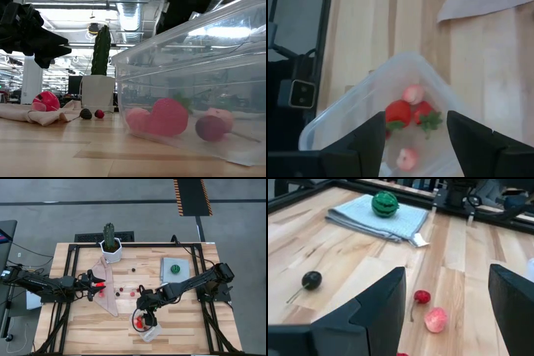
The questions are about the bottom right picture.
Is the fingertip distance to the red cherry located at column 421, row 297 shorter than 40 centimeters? Yes
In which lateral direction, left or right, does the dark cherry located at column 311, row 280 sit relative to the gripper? The answer is left.
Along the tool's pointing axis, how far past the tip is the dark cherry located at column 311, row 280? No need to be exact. 18 centimeters.
